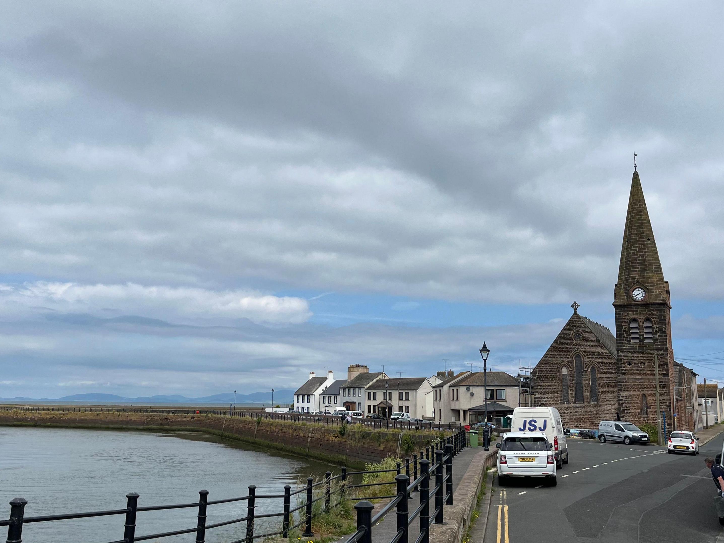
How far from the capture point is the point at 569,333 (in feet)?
194

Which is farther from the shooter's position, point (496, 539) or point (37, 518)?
point (496, 539)

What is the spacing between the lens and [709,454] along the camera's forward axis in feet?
127

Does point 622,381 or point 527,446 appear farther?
point 622,381

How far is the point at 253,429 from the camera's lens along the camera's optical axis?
75.0m

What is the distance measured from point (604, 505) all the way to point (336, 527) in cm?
702

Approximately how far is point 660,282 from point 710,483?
37.2 meters

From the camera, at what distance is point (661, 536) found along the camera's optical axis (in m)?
12.8

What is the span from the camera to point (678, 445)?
38999 mm

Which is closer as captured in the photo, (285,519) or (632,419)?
(285,519)

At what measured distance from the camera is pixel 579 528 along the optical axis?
521 inches

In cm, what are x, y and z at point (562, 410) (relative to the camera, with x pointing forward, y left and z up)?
(5805, -1757, -1226)

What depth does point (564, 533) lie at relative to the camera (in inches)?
501

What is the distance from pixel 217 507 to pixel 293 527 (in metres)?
16.2

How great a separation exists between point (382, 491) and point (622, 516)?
6423 millimetres

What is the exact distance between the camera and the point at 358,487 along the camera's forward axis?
1551 cm

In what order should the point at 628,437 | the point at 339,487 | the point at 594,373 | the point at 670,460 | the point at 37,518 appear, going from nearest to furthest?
1. the point at 37,518
2. the point at 339,487
3. the point at 670,460
4. the point at 628,437
5. the point at 594,373

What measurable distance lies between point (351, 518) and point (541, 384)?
48.0 m

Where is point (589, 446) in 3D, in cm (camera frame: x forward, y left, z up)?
(4201, -1445, -1115)

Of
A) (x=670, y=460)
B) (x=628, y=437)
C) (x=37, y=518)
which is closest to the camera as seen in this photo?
(x=37, y=518)

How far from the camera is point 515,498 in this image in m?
17.7

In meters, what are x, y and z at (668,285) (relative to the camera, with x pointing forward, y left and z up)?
(57.00, -26.33, -1.26)

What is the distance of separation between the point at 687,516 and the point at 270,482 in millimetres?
26701
